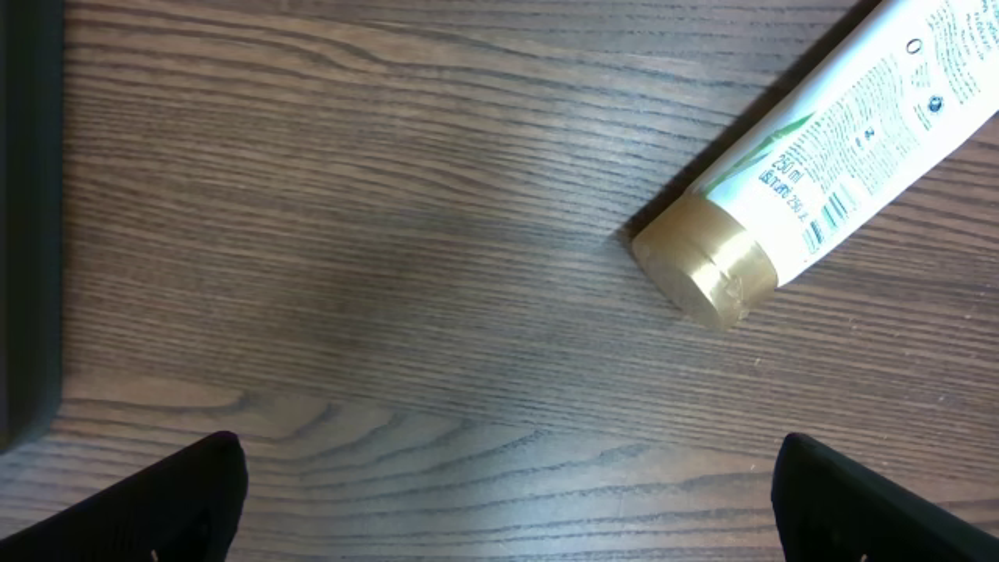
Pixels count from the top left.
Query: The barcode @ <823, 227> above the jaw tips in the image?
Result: Yes.
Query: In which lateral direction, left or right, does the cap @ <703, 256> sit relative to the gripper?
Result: Right.
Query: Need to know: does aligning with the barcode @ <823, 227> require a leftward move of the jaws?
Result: No.
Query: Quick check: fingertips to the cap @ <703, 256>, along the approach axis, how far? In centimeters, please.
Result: Around 8.6 centimeters forward.
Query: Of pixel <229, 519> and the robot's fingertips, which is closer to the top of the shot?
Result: The robot's fingertips are closer to the top edge than pixel <229, 519>.
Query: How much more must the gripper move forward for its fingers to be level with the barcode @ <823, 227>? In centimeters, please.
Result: 9.2 centimeters more.
